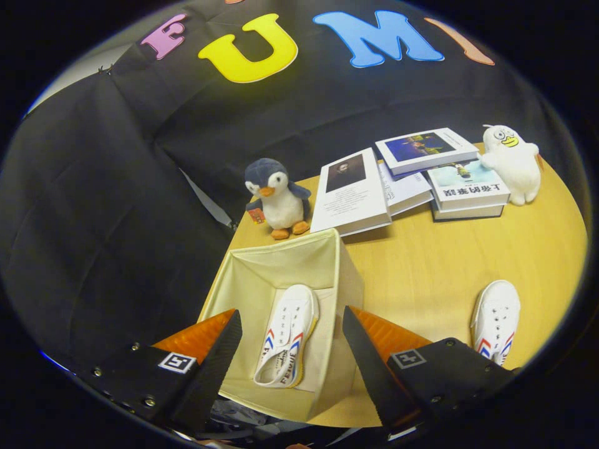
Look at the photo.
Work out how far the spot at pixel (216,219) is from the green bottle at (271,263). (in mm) can't see any green bottle
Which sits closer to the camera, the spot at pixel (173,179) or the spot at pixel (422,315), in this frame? spot at pixel (422,315)
